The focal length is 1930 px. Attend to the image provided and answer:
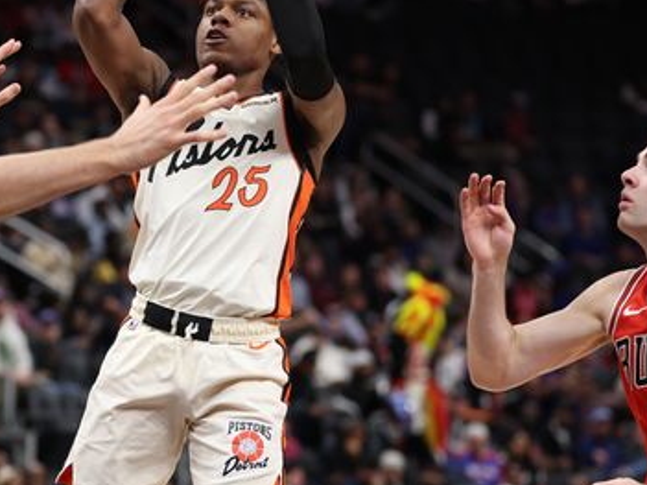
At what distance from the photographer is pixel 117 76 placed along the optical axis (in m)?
6.56

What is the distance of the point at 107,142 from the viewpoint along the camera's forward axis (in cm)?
484

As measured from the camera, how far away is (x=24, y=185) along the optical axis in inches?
186

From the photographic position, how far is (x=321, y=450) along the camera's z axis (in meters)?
17.0

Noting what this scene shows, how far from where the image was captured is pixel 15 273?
18.6 m

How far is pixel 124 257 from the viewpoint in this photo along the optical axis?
1845 centimetres

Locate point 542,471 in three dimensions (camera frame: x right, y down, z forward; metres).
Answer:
(2.09, 2.18, 18.66)

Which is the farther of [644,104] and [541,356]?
[644,104]

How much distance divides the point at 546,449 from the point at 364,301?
2.46 m

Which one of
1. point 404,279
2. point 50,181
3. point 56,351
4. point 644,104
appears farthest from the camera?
point 644,104

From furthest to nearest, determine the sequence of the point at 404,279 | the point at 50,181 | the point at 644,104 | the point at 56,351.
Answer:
the point at 644,104 → the point at 404,279 → the point at 56,351 → the point at 50,181

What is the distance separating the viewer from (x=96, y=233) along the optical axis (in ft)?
63.2

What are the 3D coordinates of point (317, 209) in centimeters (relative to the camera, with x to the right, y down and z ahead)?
(-7, -38, 2222)

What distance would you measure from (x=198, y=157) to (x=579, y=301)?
1.38m

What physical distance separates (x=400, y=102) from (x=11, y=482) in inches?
506

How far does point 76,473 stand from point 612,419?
14285 millimetres

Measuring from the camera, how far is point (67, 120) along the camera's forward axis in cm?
2144

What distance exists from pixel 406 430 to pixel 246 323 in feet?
38.9

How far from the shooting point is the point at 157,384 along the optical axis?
6.23 metres

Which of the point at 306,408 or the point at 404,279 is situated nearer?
the point at 306,408

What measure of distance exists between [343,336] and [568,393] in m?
2.62

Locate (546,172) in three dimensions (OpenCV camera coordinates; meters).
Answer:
(2.84, -0.89, 24.95)
